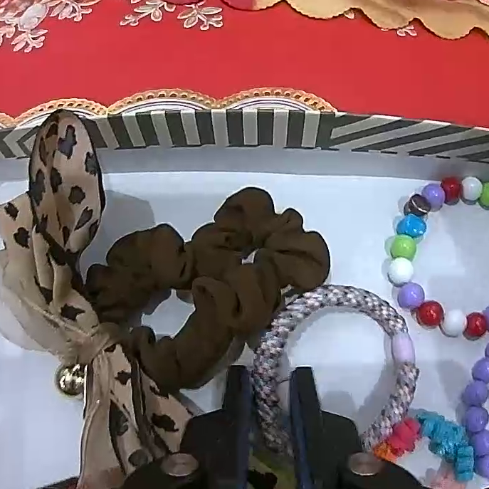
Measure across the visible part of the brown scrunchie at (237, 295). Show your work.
True size ≈ 4.5 cm
Opposite edges: (167, 225), (256, 331)
Apparent size = √((256 − 167)² + (331 − 225)²) = 138 px
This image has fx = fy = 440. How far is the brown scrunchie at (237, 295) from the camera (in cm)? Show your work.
Distance = focal length × true size / apparent size = 440 × 4.5 / 138 = 14.3 cm
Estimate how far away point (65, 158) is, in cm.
11.6
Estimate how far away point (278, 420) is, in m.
0.12
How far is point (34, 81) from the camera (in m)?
0.19
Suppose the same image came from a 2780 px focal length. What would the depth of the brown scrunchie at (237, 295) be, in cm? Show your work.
Distance = focal length × true size / apparent size = 2780 × 4.5 / 138 = 90.7 cm
